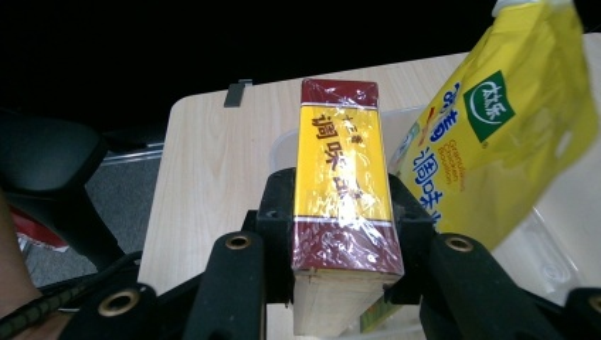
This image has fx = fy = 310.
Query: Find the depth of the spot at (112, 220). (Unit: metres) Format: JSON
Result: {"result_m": 1.087}
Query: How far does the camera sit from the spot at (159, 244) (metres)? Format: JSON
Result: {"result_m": 0.295}
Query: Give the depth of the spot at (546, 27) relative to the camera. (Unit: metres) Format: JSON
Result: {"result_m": 0.118}
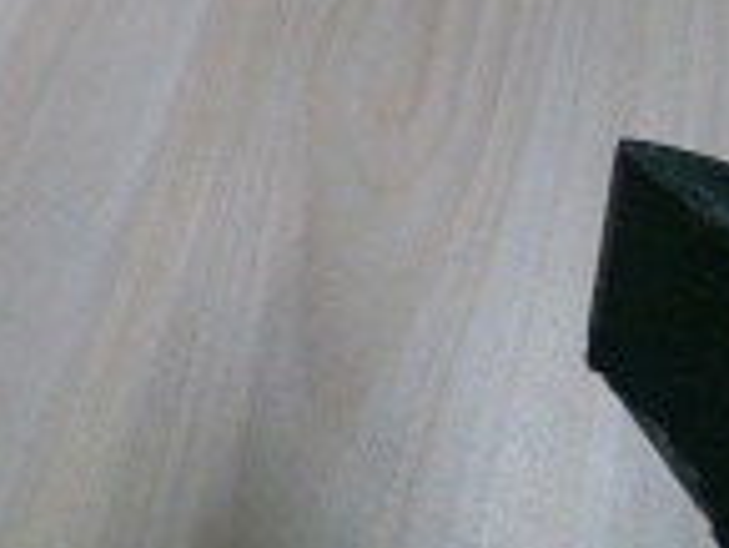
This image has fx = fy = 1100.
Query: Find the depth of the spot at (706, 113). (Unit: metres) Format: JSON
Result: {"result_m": 0.199}
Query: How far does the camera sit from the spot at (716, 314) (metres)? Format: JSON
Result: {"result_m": 0.092}
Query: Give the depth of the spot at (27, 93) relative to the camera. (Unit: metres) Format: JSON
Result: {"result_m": 0.169}
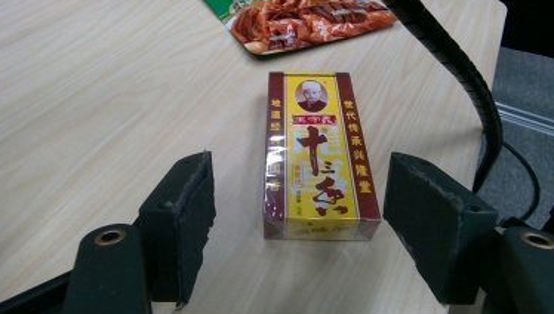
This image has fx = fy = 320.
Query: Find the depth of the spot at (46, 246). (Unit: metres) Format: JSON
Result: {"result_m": 0.172}
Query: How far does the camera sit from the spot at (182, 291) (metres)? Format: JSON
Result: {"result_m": 0.073}
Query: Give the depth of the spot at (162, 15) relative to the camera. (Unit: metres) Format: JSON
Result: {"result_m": 0.331}
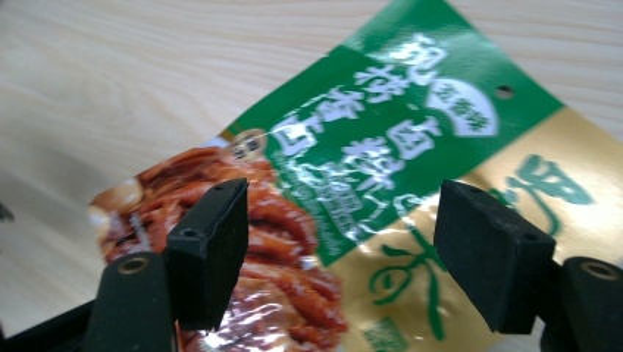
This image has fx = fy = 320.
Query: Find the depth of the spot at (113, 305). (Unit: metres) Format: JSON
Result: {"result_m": 0.054}
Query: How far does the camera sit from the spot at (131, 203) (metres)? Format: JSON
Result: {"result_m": 0.176}
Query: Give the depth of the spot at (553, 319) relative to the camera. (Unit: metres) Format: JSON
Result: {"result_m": 0.062}
